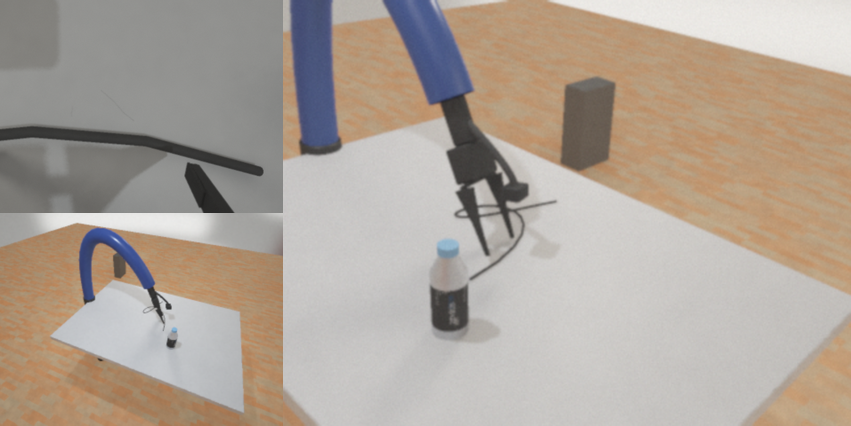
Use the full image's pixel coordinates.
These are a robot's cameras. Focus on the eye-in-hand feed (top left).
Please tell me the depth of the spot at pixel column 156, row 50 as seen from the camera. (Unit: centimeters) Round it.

11

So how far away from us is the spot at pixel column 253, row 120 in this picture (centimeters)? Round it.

13

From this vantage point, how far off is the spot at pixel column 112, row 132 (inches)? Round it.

4

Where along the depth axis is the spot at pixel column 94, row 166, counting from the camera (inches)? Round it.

4

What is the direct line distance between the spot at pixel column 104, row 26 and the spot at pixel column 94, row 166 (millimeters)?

73

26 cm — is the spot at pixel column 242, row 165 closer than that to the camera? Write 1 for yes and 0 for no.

1

